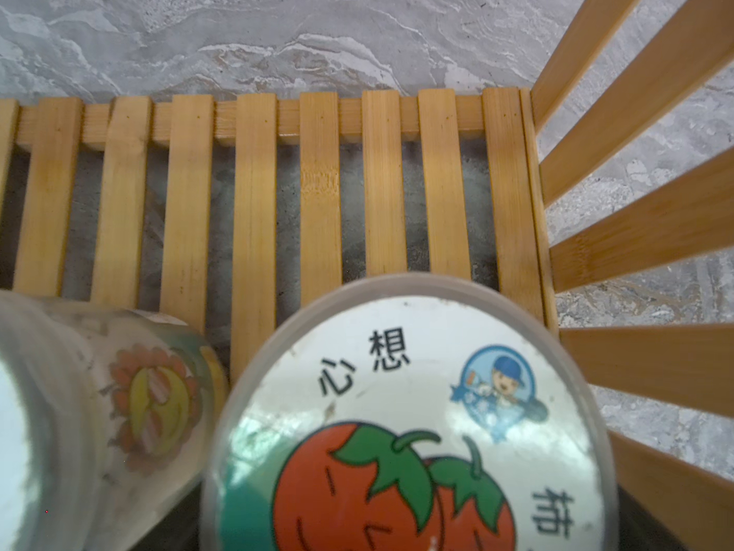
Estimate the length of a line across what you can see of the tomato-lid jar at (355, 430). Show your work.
Physical size ≈ 8.0 cm
Edges: (218, 430), (605, 430)
Size in pixels = 605 - 218 = 387 px
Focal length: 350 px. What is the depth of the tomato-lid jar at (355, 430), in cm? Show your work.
Depth = focal length × physical size / size in pixels = 350 × 8.0 / 387 = 7.2 cm
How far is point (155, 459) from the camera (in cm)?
10.1
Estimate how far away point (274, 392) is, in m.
0.071
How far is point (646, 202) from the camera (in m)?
0.110
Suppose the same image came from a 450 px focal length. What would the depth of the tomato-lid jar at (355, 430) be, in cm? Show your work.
Depth = focal length × physical size / size in pixels = 450 × 8.0 / 387 = 9.3 cm
